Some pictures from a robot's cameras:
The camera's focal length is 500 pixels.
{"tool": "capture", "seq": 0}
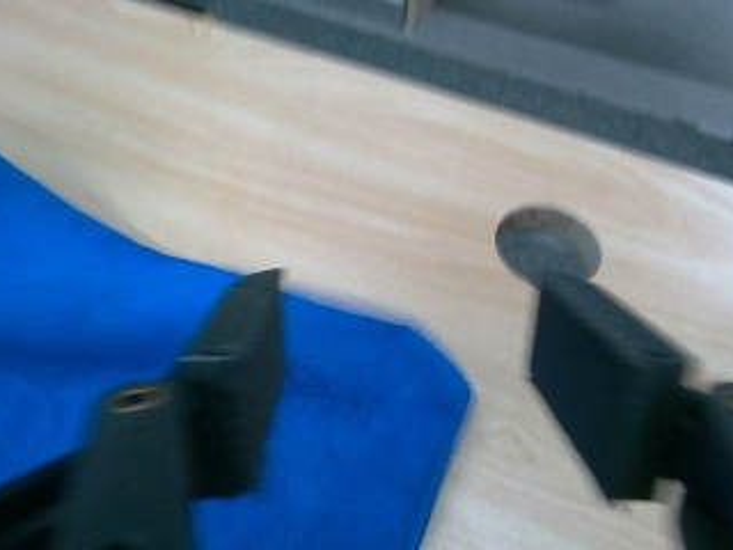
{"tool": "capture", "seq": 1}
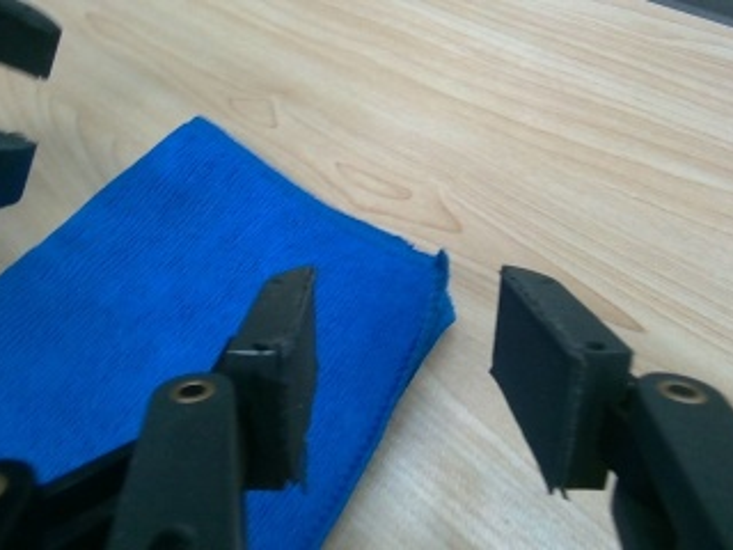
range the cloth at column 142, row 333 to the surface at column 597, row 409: 15.1 centimeters
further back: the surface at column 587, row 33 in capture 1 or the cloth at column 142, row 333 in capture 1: the surface at column 587, row 33 in capture 1
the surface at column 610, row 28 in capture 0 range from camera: 137.4 centimeters
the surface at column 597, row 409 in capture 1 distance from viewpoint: 6.9 centimeters
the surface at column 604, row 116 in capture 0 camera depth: 117.2 centimeters
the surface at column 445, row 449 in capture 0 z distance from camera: 18.1 centimeters
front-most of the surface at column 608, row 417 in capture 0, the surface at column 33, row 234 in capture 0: the surface at column 608, row 417 in capture 0
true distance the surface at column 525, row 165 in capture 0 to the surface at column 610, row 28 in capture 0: 140.2 centimeters
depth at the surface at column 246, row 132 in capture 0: 27.9 centimeters
